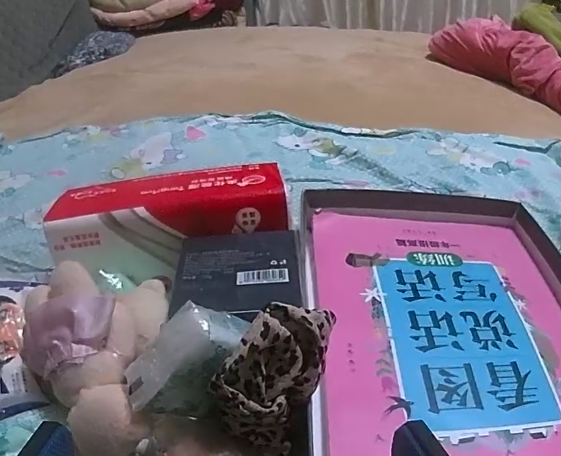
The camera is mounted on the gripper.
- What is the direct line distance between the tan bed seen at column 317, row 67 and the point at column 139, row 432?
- Looks like 0.96 m.
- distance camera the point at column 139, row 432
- Maybe 0.18 m.
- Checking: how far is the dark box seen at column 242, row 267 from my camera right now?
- Somewhere near 0.26 m.
